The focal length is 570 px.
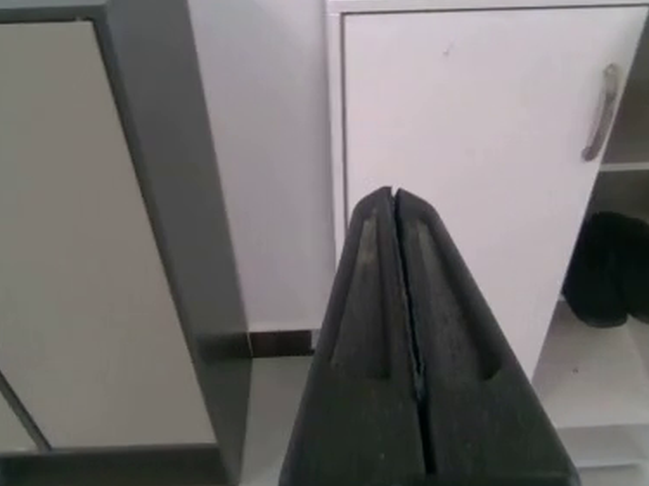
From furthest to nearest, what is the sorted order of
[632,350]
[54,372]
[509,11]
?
[632,350] > [54,372] > [509,11]

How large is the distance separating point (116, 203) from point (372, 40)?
0.250 meters

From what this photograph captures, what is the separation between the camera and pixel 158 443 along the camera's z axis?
2.350 ft

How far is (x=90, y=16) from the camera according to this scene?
1.252 ft

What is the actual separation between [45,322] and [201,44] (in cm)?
33.8

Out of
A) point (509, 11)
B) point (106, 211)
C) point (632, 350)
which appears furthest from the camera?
point (632, 350)

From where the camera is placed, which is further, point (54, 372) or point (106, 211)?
point (54, 372)

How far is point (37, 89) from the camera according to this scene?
412 millimetres

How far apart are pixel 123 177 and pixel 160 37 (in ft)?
0.438

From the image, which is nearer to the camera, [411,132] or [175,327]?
[411,132]

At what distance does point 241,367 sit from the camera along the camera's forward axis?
0.862 metres

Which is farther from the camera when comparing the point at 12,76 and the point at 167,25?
the point at 167,25

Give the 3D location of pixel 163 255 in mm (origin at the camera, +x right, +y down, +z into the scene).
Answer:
(-144, 11, 517)

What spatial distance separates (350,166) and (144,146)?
165mm

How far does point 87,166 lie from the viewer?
45.5 cm

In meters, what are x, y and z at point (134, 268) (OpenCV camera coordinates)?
(-0.173, 0.023, 0.526)

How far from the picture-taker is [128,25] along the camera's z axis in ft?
1.393

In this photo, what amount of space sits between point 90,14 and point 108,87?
52 mm

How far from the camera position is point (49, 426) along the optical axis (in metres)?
0.684

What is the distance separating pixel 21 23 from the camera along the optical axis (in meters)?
0.382

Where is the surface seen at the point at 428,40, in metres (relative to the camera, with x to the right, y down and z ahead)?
(0.074, -0.142, 0.388)

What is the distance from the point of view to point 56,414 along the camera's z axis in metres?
0.668

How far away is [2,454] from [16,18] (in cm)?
56.7
